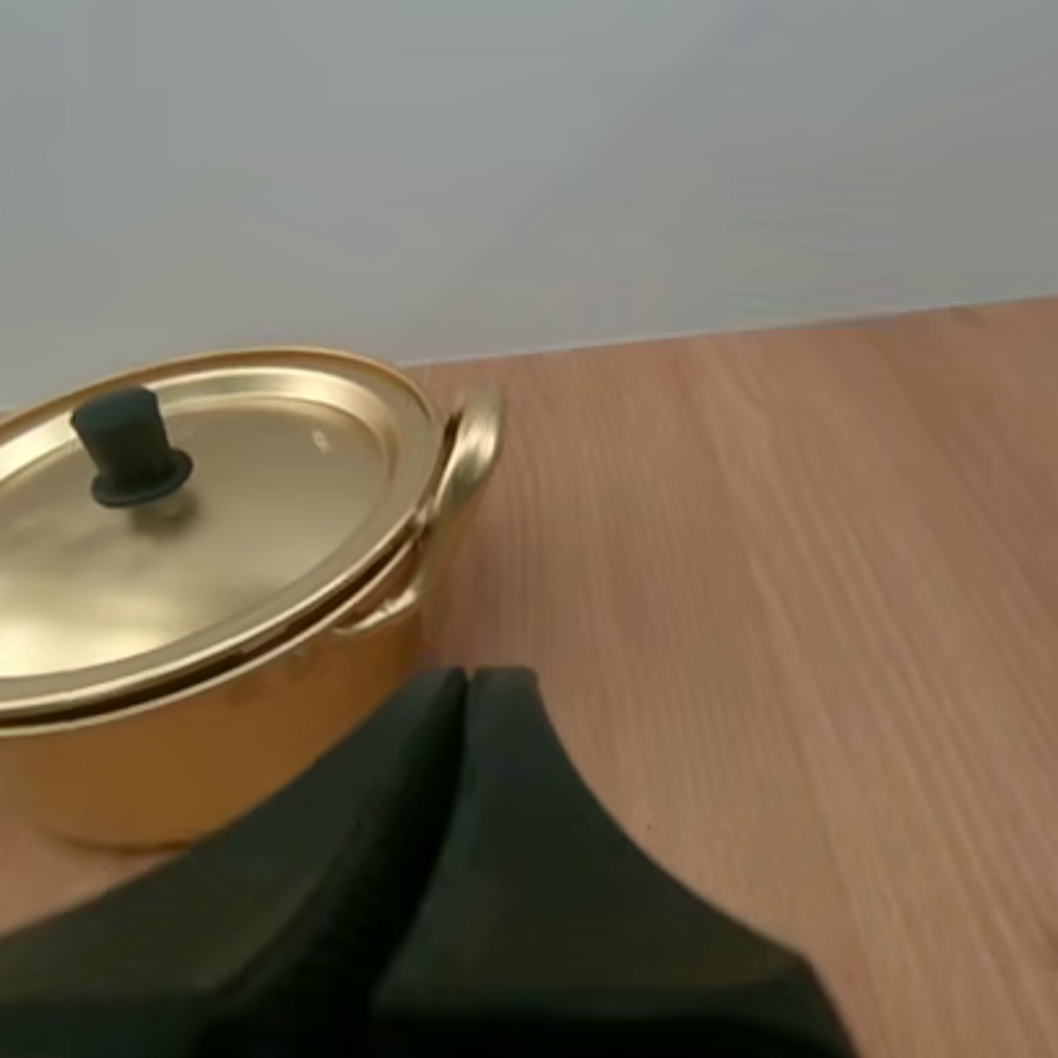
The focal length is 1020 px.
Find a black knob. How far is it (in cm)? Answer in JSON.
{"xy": [123, 427], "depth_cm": 26.2}
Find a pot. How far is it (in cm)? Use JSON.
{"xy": [157, 586], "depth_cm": 24.7}
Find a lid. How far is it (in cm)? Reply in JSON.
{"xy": [144, 526], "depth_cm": 26.6}
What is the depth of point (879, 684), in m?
0.29
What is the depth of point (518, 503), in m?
0.39
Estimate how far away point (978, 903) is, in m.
0.23
